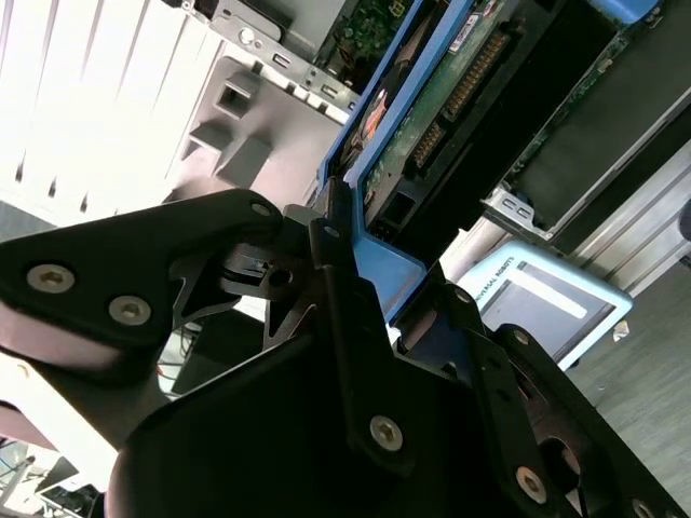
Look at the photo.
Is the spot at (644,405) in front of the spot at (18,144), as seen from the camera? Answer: no
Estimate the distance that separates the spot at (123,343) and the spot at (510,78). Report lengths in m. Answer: 0.107
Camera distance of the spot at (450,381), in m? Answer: 0.092
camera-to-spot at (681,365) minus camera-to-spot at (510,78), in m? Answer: 1.648
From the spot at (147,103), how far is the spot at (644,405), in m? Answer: 2.277
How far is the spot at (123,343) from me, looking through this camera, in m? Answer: 0.064
